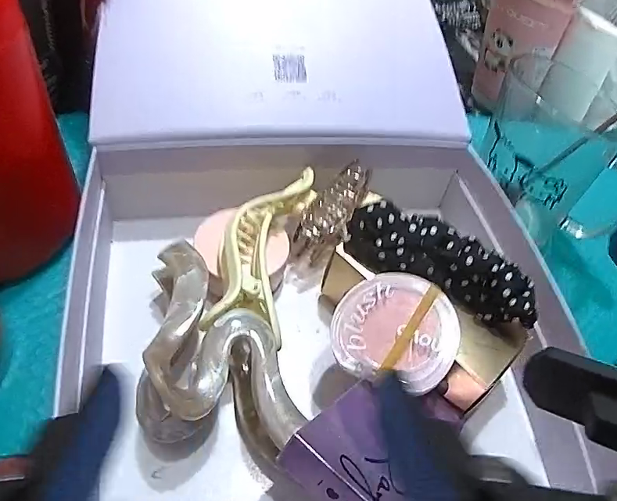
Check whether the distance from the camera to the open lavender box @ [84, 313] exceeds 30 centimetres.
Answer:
No
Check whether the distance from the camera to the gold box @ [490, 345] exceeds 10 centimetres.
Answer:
Yes
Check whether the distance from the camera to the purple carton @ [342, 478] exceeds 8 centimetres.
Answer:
Yes
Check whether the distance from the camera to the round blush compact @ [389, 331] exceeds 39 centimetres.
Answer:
No
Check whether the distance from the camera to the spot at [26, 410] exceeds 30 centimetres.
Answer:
No
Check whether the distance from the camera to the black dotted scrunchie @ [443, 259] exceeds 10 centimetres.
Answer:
Yes
